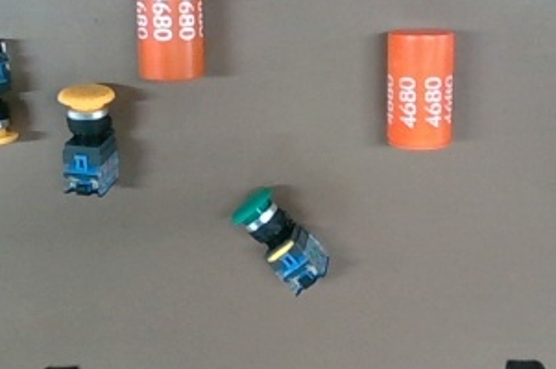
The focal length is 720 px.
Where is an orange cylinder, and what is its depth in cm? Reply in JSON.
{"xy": [418, 54], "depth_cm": 48.5}
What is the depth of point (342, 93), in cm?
53.6
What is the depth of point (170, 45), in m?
0.491
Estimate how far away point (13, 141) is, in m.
0.553
